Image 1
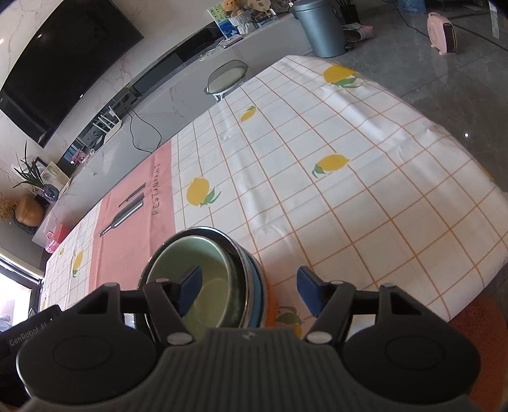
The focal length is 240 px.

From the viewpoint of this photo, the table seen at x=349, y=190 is 24.8 centimeters away.
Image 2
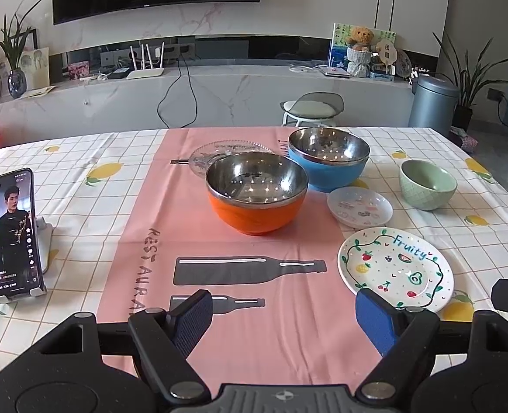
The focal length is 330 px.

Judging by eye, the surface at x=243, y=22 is 156.5 centimeters from the camera.
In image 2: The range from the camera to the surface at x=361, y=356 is 26.2 centimeters.
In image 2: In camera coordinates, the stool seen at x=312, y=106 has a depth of 133.0 centimeters.
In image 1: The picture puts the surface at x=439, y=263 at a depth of 16.2 centimeters.
